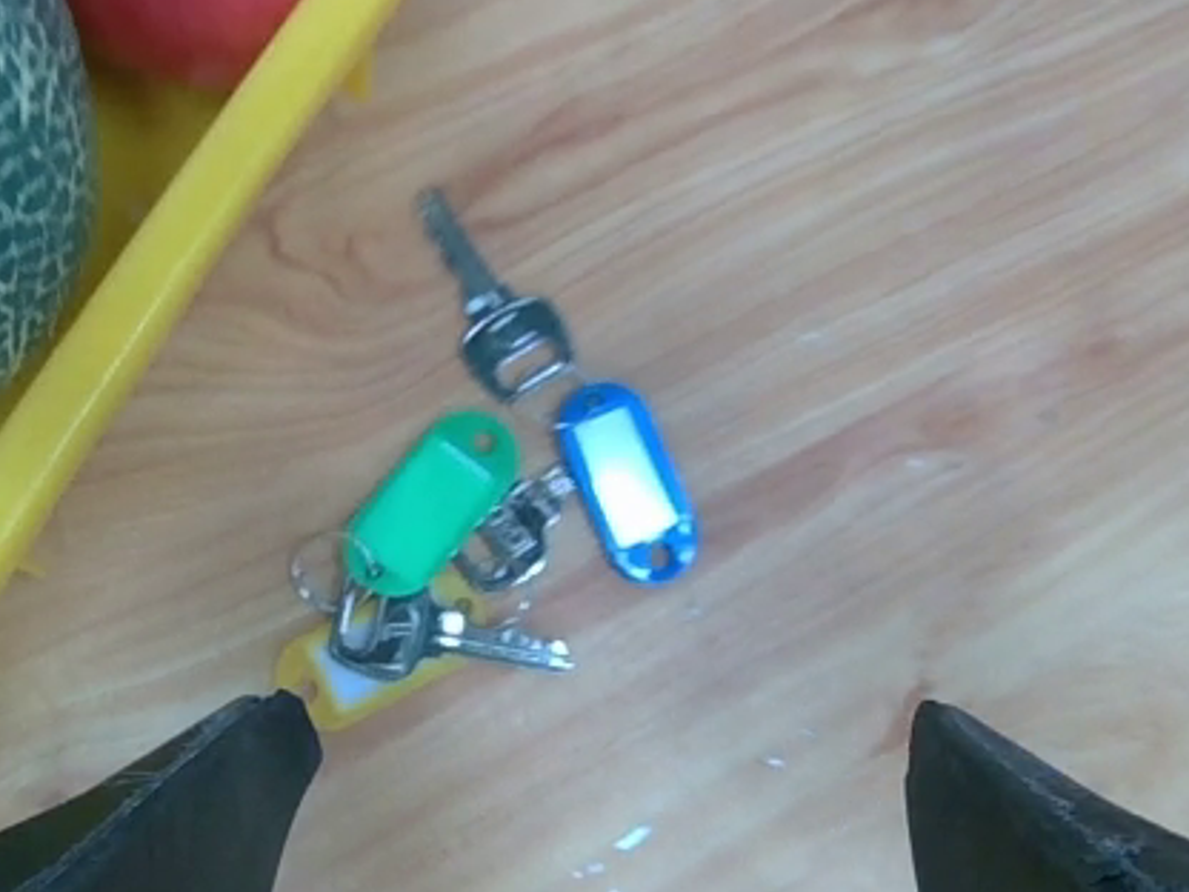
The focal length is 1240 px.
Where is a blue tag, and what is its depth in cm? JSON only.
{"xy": [613, 444], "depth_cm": 28.5}
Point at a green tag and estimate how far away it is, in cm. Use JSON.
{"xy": [453, 478], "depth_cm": 27.8}
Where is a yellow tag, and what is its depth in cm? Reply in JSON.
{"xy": [318, 679], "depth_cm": 27.1}
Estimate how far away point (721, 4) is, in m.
0.307
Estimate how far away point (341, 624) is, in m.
0.270
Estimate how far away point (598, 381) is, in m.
0.292
